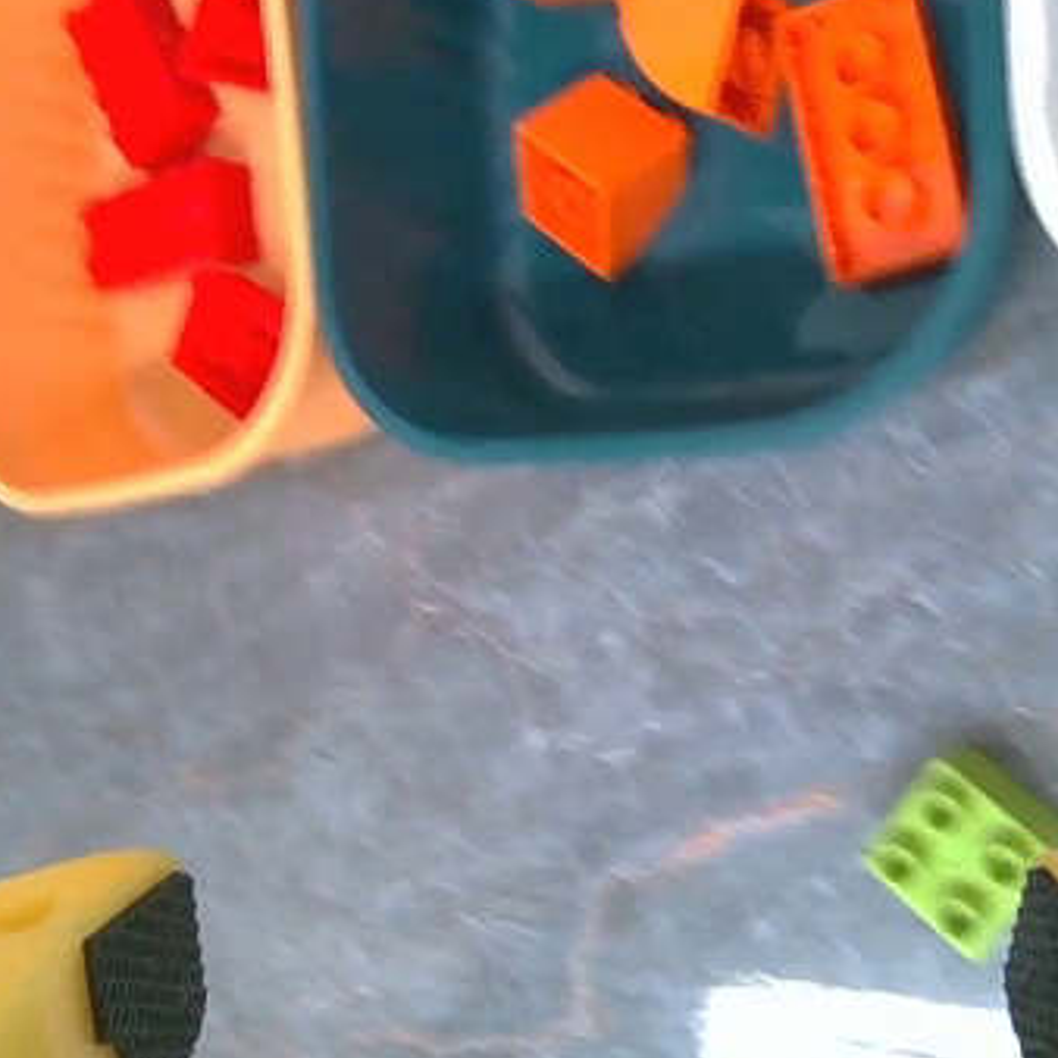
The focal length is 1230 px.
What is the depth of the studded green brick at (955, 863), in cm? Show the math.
Physical size ≈ 3.5 cm
Endpoints: (916, 913), (1018, 785)
Size in pixels = sqrt((1018 - 916)^2 + (913 - 785)^2) = 164 px
Distance = focal length * physical size / size in pixels = 1230 * 3.5 / 164 = 26.2 cm
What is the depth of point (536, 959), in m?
0.34
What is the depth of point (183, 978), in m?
0.09
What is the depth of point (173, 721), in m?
0.42
